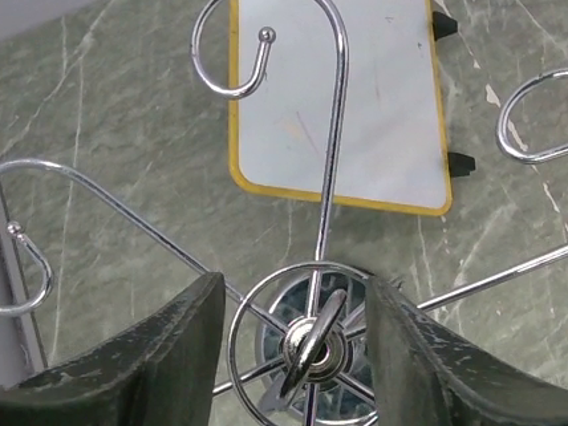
Of the spot at (547, 340) and the spot at (40, 52), which one is farther from the camera?
(1) the spot at (40, 52)
(2) the spot at (547, 340)
(1)

Tell me the distance between the camera and the spot at (462, 120).
(1) 71.8 centimetres
(2) 50.7 centimetres
(3) 143.8 centimetres
(4) 101.6 centimetres
(2)

Estimate the distance between the camera and the spot at (287, 206).
(1) 81.3 centimetres
(2) 50.7 centimetres
(2)

Please report the distance between the lens and the spot at (258, 344).
(1) 14.4 centimetres
(2) 47.6 centimetres
(3) 31.9 centimetres
(4) 21.5 centimetres
(2)

Estimate the distance between the camera and the spot at (506, 165).
(1) 25.4 centimetres
(2) 13.1 centimetres
(3) 49.1 centimetres
(4) 6.8 centimetres
(3)

